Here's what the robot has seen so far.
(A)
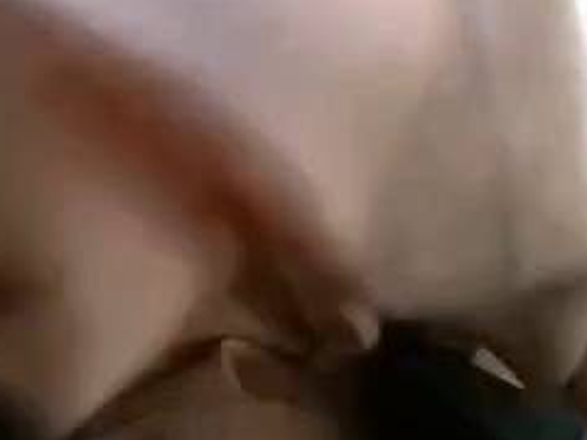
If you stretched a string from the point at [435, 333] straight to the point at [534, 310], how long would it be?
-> 1.2 cm
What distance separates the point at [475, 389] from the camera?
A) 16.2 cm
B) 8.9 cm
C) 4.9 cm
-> B
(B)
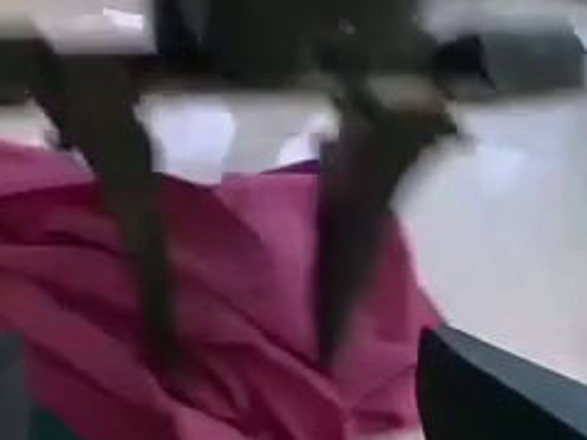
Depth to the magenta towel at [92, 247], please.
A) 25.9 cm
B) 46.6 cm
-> A
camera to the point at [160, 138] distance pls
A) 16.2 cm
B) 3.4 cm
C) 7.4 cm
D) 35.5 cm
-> D
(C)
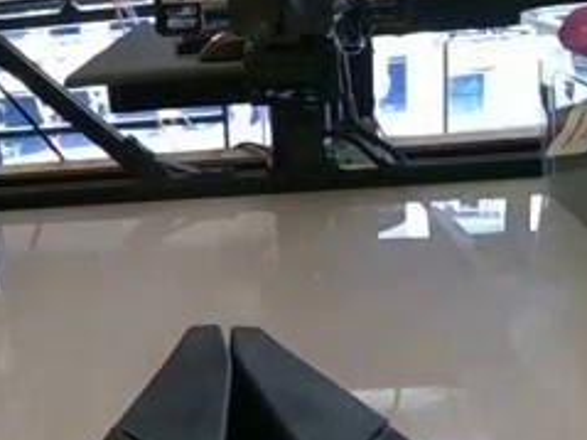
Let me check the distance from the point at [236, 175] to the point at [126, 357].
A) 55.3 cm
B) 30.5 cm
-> B
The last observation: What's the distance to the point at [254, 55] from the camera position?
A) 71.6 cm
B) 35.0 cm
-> A
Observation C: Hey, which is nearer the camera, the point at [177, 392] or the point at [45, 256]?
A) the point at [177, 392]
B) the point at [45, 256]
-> A
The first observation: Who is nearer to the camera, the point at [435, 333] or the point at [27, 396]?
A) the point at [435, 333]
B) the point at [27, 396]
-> B
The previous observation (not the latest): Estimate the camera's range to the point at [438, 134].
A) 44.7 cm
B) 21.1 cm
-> B
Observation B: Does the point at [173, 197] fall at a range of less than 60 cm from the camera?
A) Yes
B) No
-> A
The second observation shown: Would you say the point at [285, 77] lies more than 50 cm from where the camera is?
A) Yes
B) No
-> B
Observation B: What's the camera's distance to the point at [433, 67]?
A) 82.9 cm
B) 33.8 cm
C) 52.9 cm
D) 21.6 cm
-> D
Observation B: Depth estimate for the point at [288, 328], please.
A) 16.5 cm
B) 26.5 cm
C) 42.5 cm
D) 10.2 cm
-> B
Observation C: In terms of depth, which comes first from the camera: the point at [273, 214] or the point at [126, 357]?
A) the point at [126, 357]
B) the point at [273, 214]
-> A
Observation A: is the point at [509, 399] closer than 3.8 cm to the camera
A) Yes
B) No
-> B
